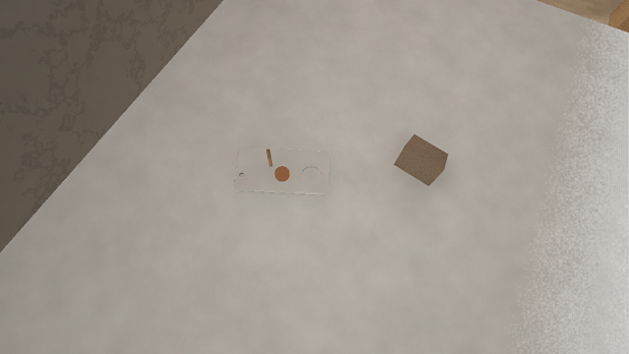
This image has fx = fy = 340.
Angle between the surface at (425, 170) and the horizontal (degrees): 90 deg
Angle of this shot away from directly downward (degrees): 24 deg
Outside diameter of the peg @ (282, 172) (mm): 21mm
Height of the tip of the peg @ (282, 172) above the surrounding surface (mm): 6mm
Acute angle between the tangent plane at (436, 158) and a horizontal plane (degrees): 41 deg
